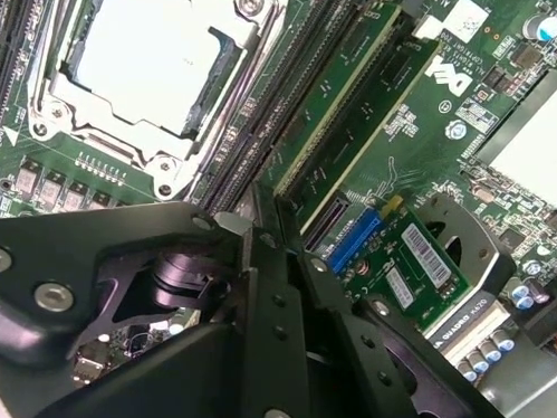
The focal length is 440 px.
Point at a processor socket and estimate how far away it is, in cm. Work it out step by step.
Location: (163, 48)
Opposite edges: (73, 7), (246, 93)
Apparent size = √((246 − 73)² + (93 − 7)²) = 193 px
Physical size ≈ 6.8 cm
Depth = focal length × physical size ÷ apparent size = 440 × 6.8 ÷ 193 = 15.5 cm
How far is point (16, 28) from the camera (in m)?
0.159
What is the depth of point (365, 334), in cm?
9.9
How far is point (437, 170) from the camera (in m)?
0.190
